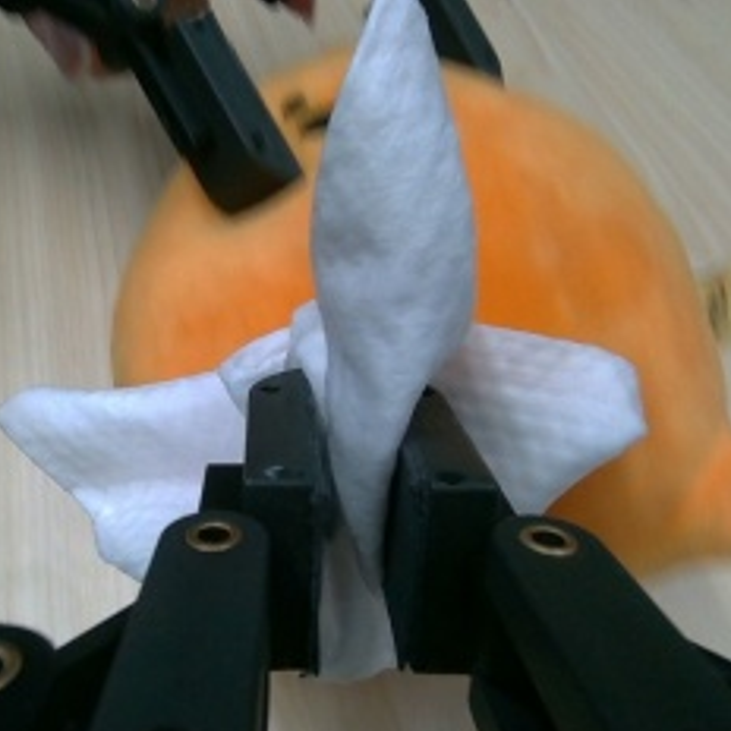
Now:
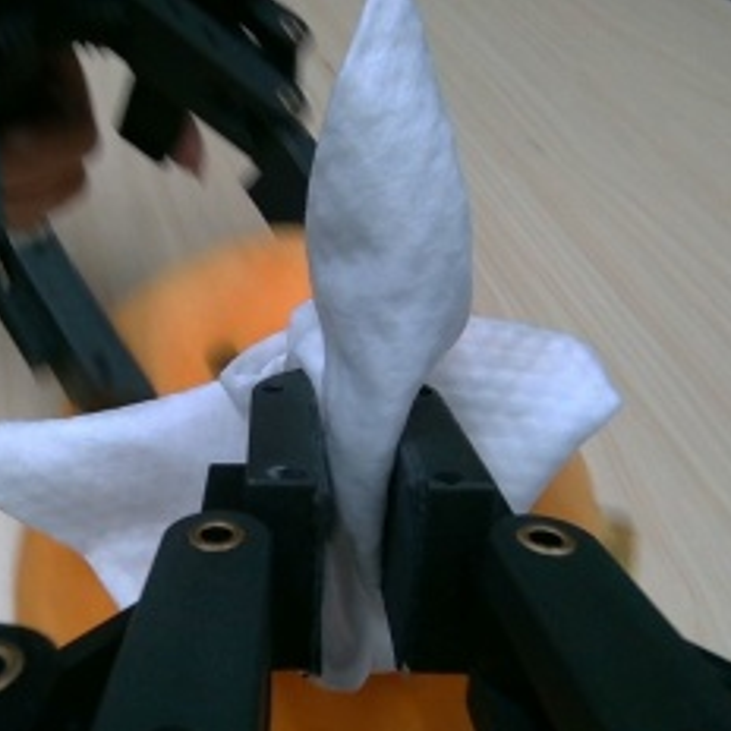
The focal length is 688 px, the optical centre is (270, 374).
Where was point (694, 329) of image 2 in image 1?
out of view
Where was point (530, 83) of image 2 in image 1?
out of view
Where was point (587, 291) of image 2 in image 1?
out of view
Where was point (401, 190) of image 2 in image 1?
moved
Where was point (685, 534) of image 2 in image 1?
out of view
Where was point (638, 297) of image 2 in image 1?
out of view
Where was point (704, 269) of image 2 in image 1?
out of view
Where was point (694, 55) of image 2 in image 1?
out of view
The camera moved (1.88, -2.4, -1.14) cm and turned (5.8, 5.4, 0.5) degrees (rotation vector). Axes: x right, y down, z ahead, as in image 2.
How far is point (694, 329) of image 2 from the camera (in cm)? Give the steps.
Match in image 1: out of view, so can't triangulate
Estimated depth ≈ 28.7 cm
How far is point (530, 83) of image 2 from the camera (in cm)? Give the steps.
Match in image 1: out of view, so can't triangulate
Estimated depth ≈ 41.2 cm
